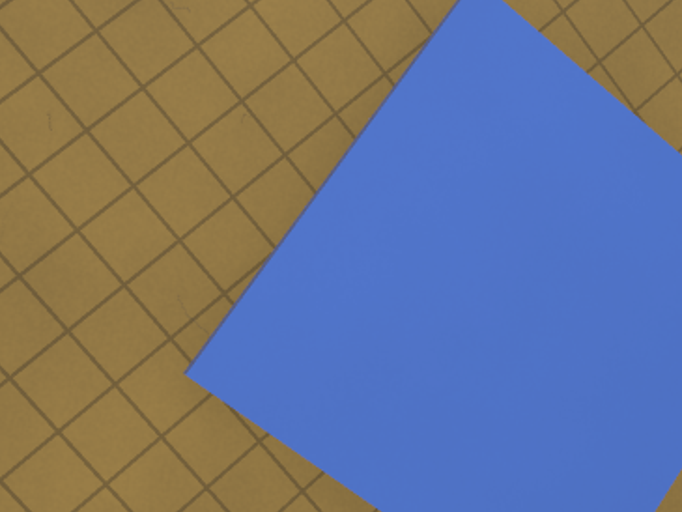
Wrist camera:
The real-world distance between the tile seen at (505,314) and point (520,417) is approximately 1.8 cm.
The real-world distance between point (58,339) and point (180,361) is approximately 1.9 cm.
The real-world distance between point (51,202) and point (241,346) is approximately 3.8 cm.
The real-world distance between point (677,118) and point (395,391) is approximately 7.5 cm.
